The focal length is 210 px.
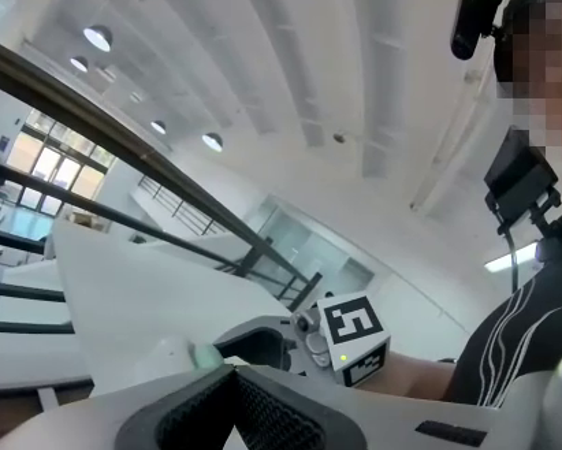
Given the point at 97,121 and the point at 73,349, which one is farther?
the point at 73,349

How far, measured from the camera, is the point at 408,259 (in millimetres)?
3826

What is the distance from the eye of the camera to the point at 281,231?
6.20 metres

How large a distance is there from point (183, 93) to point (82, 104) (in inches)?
235.59

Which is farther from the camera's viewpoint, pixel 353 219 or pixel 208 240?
pixel 353 219

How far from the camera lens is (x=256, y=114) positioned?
4.95 meters

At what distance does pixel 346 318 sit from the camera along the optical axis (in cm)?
20.8

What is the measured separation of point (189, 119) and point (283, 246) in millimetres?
4974

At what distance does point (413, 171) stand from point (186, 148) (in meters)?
6.21

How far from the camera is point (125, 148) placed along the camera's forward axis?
1.510 feet

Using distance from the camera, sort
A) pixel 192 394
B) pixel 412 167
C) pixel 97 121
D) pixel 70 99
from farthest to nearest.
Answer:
pixel 412 167, pixel 97 121, pixel 70 99, pixel 192 394

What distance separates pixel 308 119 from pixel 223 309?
4.62 m

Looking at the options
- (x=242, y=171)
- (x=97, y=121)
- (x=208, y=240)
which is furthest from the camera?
(x=242, y=171)

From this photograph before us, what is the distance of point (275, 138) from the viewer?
17.970 feet

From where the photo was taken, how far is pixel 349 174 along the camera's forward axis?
471.9 cm

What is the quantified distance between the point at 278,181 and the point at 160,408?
5.22 metres

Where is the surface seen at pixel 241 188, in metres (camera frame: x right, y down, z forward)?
(-1.039, -1.018, 5.579)

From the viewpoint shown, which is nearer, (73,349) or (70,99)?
(70,99)

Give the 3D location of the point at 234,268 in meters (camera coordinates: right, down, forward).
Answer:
(-0.312, 0.297, 1.366)

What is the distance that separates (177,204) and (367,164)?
4875 mm

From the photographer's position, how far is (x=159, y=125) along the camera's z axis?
217.46 inches

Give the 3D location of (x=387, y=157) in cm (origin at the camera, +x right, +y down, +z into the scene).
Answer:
(201.5, -128.2, 388.6)

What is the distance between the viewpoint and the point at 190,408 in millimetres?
54
